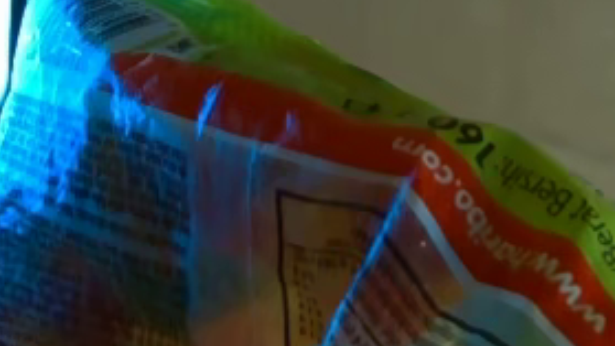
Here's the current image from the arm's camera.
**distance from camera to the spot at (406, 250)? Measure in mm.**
90

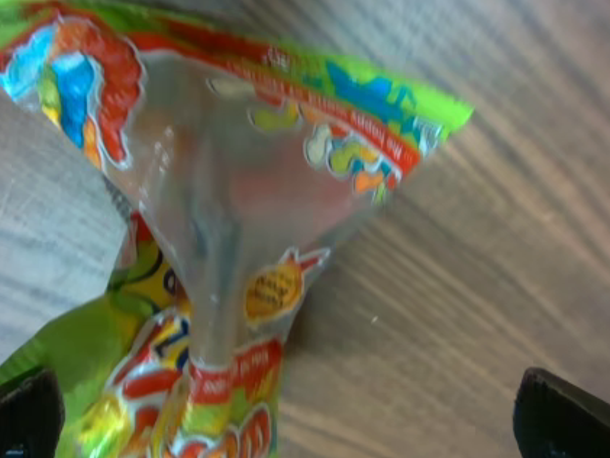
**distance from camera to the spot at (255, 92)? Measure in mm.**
108

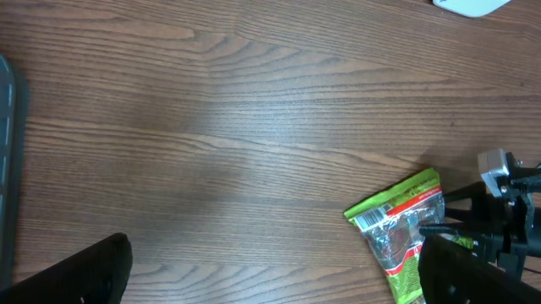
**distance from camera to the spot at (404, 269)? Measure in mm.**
379

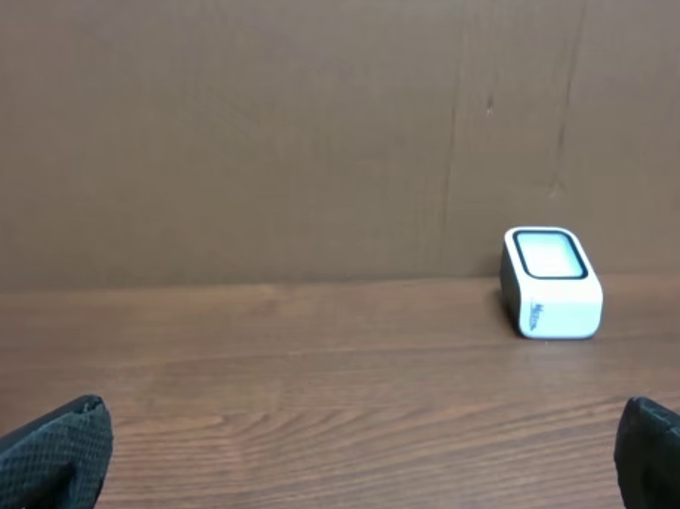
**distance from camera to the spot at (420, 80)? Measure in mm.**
579

